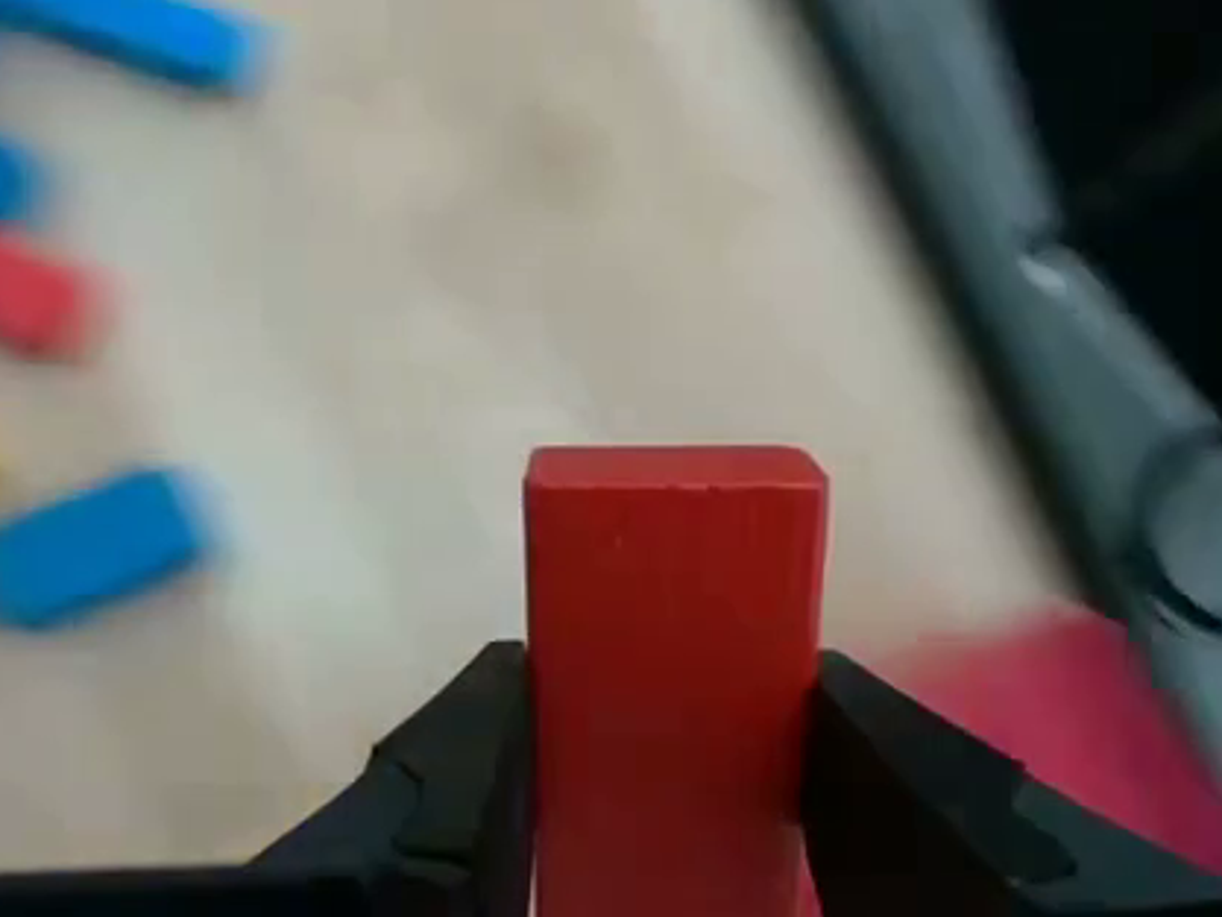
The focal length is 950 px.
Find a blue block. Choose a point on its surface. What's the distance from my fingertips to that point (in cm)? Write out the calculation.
Where the fingertips would meet: pixel (683, 680), depth ~ 10.9 cm
Blue block: pixel (98, 546), depth ~ 27.7 cm
Ahead = object depth - fingertip depth = 27.7 - 10.9 = 16.8 cm
Right of the fingertips ~ -15.5 cm
Down from the fingertips ~ -1.0 cm
Total distance = sqrt(ahead**2 + right**2 + down**2) = sqrt(16.8**2 + (-15.5)**2 + (-1.0)**2) = 22.9 cm
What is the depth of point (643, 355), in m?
0.363
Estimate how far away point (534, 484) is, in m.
0.084
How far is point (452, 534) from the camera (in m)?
0.332
